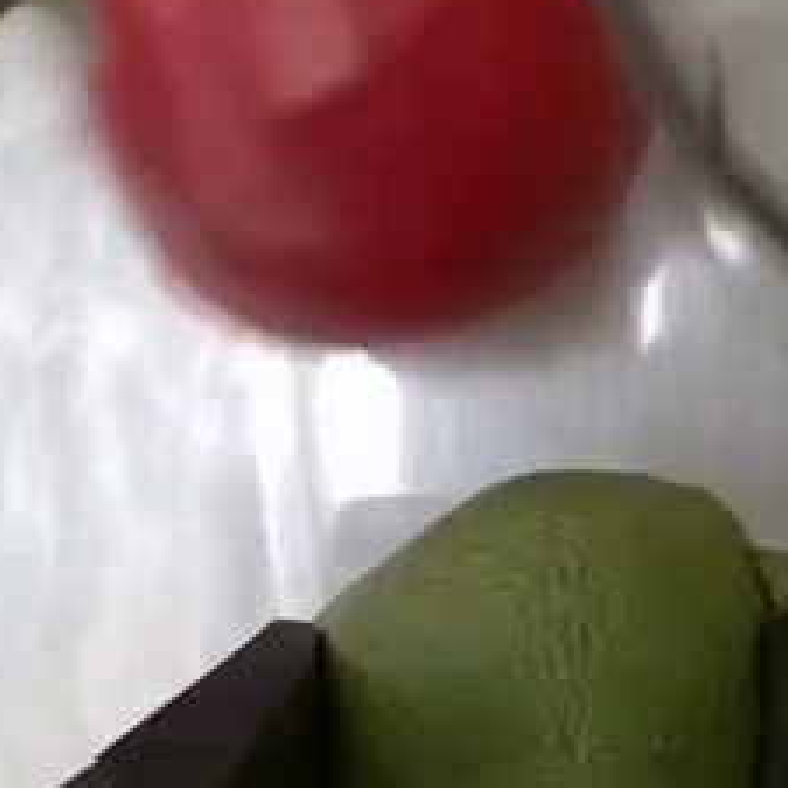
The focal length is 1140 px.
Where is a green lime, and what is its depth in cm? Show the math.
Pixel: (537, 719)
Edge pixels: (337, 728), (758, 728)
Apparent size = 758 - 337 = 421 px
Actual size ≈ 3.7 cm
Distance = focal length × actual size / apparent size = 1140 × 3.7 / 421 = 10.0 cm
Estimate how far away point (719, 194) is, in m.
0.17
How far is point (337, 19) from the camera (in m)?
0.11
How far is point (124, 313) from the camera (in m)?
0.20
